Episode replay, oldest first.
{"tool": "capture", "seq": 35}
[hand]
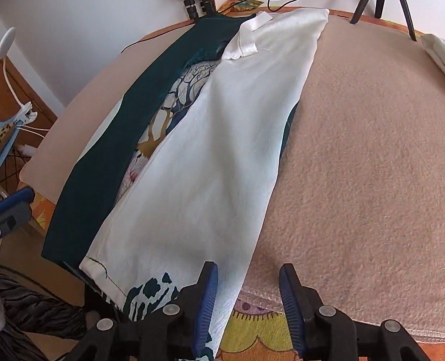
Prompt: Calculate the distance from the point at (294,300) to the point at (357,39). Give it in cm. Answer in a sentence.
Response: In the real scene, the point at (294,300) and the point at (357,39) are separated by 36.8 centimetres, point to point.

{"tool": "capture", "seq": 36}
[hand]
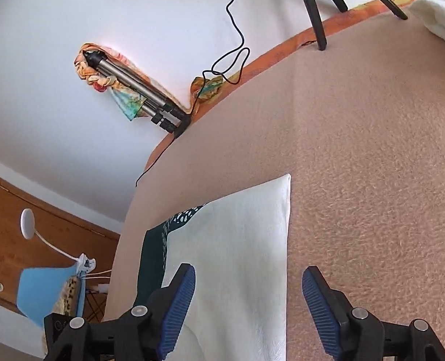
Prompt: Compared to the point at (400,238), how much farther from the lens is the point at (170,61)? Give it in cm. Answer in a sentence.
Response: Depth-wise, the point at (170,61) exceeds the point at (400,238) by 35.9 centimetres.

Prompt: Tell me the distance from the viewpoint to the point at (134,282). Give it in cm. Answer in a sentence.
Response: In this image, the depth of the point at (134,282) is roughly 33.4 centimetres.

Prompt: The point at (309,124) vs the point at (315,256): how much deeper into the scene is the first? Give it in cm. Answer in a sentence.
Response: The front-to-back separation from the point at (315,256) back to the point at (309,124) is 6.5 centimetres.

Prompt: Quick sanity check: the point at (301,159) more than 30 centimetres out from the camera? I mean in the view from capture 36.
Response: no

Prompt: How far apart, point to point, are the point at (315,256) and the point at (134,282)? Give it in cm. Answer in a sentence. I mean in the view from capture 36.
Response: Between the point at (315,256) and the point at (134,282), the distance is 32.3 centimetres.

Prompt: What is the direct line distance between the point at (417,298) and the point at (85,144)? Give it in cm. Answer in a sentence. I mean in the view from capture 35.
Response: In the real scene, the point at (417,298) and the point at (85,144) are separated by 36.9 centimetres, point to point.

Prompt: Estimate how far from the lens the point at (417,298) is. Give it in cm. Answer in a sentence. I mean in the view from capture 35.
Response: The camera sees the point at (417,298) at a depth of 7.7 centimetres.

